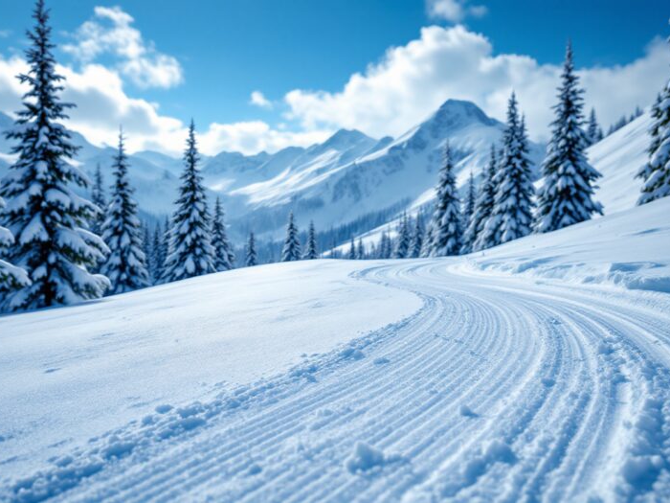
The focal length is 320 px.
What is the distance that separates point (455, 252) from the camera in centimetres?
3646

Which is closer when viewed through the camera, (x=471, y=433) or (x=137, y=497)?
(x=137, y=497)

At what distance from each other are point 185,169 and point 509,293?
2497 centimetres

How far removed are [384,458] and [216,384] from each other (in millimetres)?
1646

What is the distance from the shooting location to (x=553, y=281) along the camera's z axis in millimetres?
9104

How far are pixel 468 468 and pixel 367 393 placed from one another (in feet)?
3.28

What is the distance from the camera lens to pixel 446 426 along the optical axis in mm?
2314

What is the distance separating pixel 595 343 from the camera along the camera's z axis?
3994mm

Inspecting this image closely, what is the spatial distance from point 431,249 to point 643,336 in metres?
35.7

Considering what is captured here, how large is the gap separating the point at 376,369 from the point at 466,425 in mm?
1066

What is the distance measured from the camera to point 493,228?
29912 mm

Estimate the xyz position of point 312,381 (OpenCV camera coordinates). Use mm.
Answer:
(-212, 1198, 2975)

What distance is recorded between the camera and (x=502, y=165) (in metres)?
29.6

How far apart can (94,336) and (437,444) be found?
5068 millimetres

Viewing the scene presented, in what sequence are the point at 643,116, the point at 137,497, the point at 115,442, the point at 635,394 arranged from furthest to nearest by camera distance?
the point at 643,116 > the point at 635,394 > the point at 115,442 > the point at 137,497

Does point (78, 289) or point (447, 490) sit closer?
point (447, 490)

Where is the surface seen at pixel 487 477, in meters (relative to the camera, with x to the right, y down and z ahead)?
(0.86, 1.28, 1.87)

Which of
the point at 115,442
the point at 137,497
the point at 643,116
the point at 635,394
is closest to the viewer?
the point at 137,497

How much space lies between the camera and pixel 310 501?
168 cm

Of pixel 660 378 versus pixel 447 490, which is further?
pixel 660 378

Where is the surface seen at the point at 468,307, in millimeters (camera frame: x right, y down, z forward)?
(2606, 1087, 6449)

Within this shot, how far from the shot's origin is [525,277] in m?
10.4

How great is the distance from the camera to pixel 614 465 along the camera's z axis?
1.94 m
